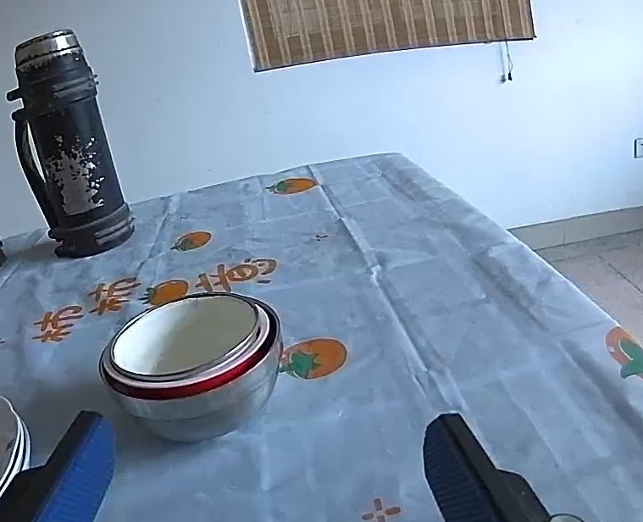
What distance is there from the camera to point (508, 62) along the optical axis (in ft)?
6.490

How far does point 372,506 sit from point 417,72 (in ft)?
6.374

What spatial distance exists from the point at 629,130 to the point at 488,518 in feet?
8.618

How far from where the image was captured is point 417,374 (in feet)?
1.227

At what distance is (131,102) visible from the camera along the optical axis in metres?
1.850

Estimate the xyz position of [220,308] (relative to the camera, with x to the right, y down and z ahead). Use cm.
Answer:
(-7.5, 3.5, 38.0)

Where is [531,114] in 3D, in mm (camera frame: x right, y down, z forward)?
(922, -633, 2075)

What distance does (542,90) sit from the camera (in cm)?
203.9

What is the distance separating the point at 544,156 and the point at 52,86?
206.8 centimetres

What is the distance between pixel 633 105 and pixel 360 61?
1367mm

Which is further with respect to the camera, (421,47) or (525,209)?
(525,209)

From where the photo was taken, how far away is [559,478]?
10.34 inches

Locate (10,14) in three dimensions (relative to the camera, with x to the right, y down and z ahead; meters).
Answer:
(-1.195, -0.998, 1.620)

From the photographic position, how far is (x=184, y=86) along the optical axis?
1.860 metres

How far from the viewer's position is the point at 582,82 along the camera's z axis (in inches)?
80.41

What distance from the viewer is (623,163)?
7.247 ft

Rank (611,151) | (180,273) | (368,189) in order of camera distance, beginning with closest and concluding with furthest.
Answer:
(180,273) → (368,189) → (611,151)

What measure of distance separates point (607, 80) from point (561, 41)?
0.315 meters

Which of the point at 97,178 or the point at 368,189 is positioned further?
the point at 368,189

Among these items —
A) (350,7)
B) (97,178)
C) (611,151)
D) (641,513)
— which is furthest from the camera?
(611,151)

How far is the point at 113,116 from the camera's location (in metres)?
1.860

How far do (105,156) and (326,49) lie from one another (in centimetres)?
142.0
